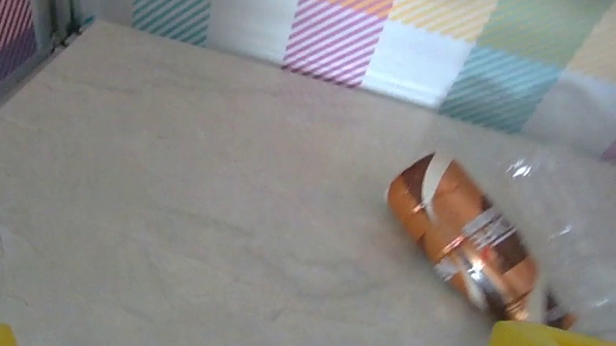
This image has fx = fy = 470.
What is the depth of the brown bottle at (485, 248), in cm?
30.4
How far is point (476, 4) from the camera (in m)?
0.42
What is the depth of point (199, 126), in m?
0.41
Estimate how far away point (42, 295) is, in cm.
27.2
